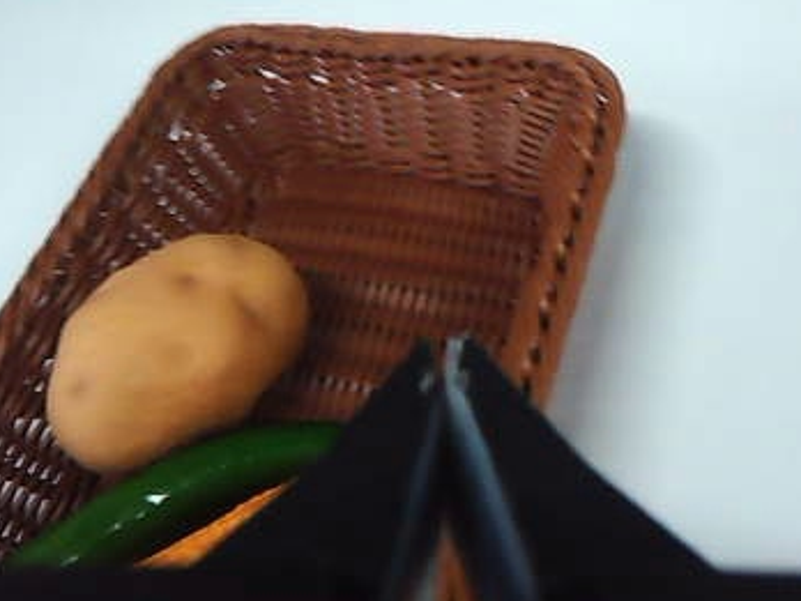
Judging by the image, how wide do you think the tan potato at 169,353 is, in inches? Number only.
2.5
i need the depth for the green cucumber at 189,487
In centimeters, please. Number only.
33.4
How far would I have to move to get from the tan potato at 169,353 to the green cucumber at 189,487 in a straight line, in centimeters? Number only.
4.3
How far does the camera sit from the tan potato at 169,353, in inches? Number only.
13.2
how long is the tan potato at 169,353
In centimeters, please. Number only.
9.2
